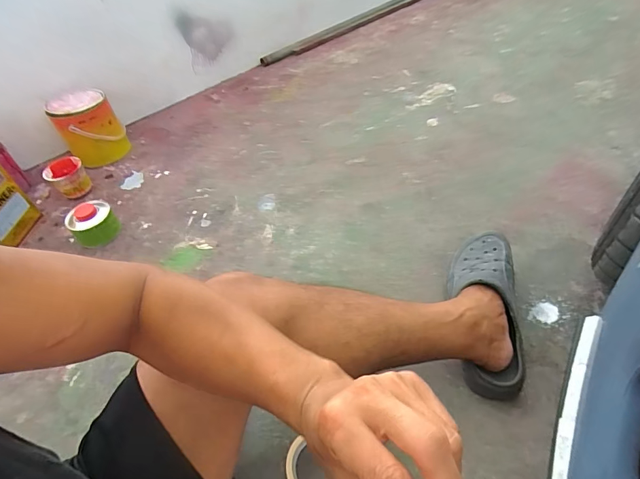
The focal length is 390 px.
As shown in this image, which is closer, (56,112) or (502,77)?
(56,112)

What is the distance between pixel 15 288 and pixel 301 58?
4.679 feet

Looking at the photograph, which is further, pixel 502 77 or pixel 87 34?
pixel 502 77

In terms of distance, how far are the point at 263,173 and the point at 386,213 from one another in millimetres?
365

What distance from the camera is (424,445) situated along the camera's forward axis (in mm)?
196

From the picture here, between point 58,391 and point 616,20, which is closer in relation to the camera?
point 58,391

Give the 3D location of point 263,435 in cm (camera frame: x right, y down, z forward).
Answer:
(-8.6, 30.3, 60.1)

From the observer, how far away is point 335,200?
3.085ft

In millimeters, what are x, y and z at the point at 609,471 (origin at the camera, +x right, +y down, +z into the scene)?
(225, 180, 303)

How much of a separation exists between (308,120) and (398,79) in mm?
372

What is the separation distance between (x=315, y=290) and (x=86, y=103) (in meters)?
0.980

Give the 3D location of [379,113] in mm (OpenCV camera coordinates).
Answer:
(180, -381, 1180)

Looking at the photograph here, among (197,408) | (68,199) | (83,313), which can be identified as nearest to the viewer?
(83,313)

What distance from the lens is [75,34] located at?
114.9cm

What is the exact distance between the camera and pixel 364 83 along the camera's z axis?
4.427 feet

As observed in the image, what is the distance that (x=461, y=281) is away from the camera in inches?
26.36

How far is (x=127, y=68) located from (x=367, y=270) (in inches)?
41.16

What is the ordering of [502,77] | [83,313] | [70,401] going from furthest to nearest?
[502,77] > [70,401] > [83,313]

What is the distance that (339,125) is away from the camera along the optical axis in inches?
46.48

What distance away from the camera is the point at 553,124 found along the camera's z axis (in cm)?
106.3

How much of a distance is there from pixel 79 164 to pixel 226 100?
0.518m

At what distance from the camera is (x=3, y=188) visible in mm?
932

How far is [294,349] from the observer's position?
32.8 centimetres
